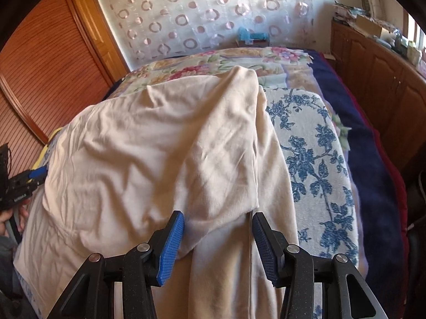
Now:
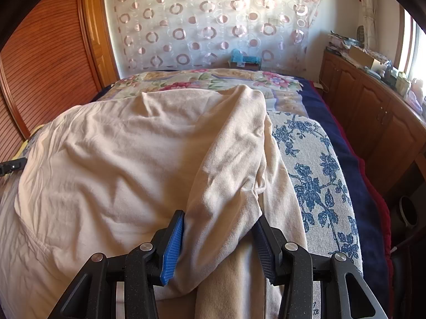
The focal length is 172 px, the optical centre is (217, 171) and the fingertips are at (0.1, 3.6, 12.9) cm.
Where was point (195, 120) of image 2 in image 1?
[194, 105]
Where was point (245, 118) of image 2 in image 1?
[237, 96]
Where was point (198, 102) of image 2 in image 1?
[196, 89]
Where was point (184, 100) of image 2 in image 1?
[184, 88]
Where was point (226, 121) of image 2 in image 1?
[218, 102]
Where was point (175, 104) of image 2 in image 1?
[177, 93]
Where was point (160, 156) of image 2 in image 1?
[165, 141]
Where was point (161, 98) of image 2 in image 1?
[164, 89]
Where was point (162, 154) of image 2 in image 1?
[167, 139]
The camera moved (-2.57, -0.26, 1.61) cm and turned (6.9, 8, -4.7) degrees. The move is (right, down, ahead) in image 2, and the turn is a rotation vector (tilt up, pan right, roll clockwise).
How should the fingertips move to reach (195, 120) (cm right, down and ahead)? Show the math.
Match in image 1: (194, 105)
Lens distortion: small
With the camera's turn undone = (194, 105) rotated by (-6.9, -8, 4.7) degrees = (175, 124)
Shift in x = 175 - 195 = -20 px
Pixels from centre = 175 - 217 = -42 px
Depth = (focal length * move right - pixels from centre * move ahead) / shift = (172 * (-2.57) - (-42) * 1.61) / (-20) = (-442.04 - (-67.62)) / (-20) = -374.42 / (-20) = 18.7 cm
Right of the camera ~ -2.5 cm
Down from the camera ~ -5.7 cm
Offset = (right, down, depth) - fingertips = (-2.5, -5.7, 18.7) - (0.1, 3.6, 12.9) = (-2.6, -9.3, 5.8) cm
Between the fingers? no
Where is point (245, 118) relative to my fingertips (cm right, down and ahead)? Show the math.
Match in image 1: (237, 96)
Lens distortion: small
With the camera's turn undone = (237, 96) rotated by (-6.9, -8, 4.7) degrees = (217, 121)
Shift in x = 217 - 245 = -28 px
Pixels from centre = 217 - 217 = 0 px
Depth = (focal length * move right - pixels from centre * move ahead) / shift = (172 * (-2.57) - 0 * 1.61) / (-28) = (-442.04 - 0) / (-28) = -442.04 / (-28) = 15.8 cm
Right of the camera ~ 2.7 cm
Down from the camera ~ -5.1 cm
Offset = (right, down, depth) - fingertips = (2.7, -5.1, 15.8) - (0.1, 3.6, 12.9) = (2.6, -8.7, 2.9) cm
Between the fingers? no
